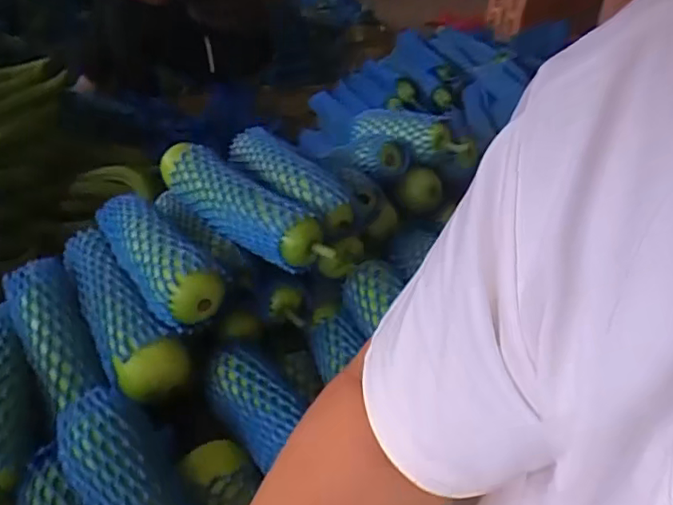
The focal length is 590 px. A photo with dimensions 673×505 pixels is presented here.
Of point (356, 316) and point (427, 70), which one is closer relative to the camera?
point (356, 316)

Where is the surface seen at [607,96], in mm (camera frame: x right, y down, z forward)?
(81, -47, 175)

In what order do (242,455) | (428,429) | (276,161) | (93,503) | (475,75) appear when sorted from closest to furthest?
(428,429), (93,503), (242,455), (276,161), (475,75)

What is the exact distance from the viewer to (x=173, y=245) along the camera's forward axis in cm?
60.8

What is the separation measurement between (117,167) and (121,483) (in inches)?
36.69

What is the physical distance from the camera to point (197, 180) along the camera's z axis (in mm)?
689

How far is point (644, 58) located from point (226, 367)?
0.505 metres

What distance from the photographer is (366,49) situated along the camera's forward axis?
2777 millimetres

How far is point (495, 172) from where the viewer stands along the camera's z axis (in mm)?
210

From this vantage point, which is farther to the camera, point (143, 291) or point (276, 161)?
point (276, 161)

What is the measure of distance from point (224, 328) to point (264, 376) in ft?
0.377

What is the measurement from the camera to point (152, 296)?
0.592m

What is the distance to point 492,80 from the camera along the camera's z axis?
1163 millimetres

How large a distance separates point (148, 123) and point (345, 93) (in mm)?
557

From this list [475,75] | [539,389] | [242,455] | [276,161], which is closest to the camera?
[539,389]

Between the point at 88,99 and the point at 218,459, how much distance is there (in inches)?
45.34

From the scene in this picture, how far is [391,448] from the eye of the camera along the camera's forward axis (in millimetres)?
271

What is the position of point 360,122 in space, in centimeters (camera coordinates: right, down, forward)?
(3.5, -19.5, 88.1)

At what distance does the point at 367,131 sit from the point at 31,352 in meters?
0.524

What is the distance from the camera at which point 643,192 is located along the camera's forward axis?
0.165m

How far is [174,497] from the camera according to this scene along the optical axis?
0.485m

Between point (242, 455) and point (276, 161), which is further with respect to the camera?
point (276, 161)

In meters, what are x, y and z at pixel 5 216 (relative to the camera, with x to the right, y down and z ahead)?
(-0.660, -0.072, 1.167)
